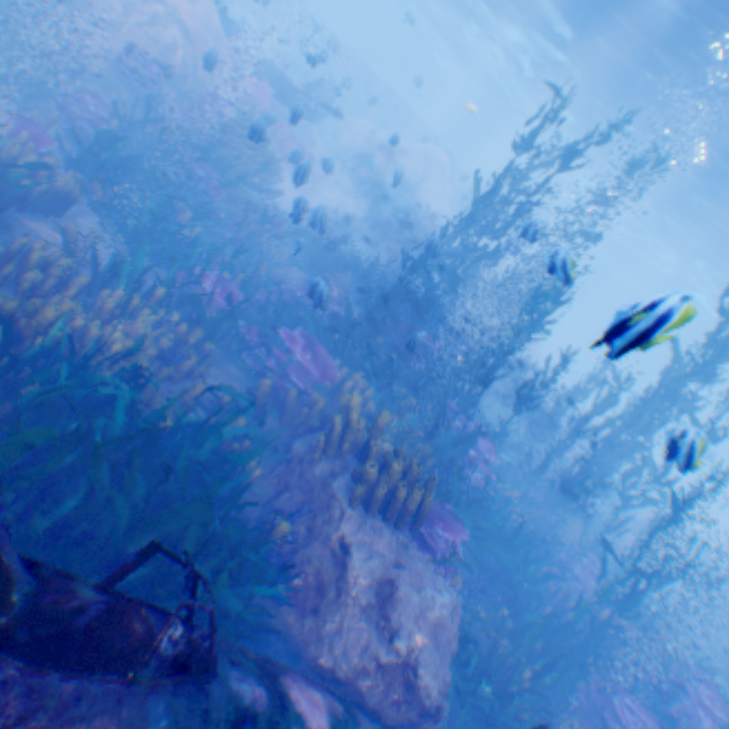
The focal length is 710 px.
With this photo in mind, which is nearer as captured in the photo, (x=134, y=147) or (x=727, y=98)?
(x=134, y=147)

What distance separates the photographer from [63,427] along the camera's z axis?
20.9 feet

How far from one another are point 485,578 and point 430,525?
347 cm

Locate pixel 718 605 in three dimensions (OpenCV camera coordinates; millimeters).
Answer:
(11795, 7687, 24205)

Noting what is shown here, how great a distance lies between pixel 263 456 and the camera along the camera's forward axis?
9507 mm

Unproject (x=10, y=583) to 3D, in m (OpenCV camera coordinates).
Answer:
(-1.47, 0.87, 3.36)

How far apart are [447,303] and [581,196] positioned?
47192 millimetres

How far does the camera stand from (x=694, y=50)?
19.5m

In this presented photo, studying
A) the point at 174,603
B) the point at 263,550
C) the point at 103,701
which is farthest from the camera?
the point at 263,550

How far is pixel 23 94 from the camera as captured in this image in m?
11.7

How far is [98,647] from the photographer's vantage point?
4195 millimetres

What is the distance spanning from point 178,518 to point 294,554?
1.87 m

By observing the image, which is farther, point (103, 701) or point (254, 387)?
point (254, 387)

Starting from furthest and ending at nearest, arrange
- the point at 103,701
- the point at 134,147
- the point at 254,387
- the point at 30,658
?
the point at 134,147, the point at 254,387, the point at 30,658, the point at 103,701

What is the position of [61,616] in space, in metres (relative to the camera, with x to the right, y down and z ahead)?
(-1.59, 1.28, 4.26)

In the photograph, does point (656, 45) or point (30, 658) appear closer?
point (30, 658)

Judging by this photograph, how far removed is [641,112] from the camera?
2821 centimetres

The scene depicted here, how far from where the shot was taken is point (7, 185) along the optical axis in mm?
9672

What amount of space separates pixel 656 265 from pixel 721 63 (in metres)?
42.0

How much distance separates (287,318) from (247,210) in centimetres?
576

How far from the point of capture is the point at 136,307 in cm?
939

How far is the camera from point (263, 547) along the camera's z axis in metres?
7.79

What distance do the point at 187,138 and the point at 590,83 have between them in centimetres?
2201
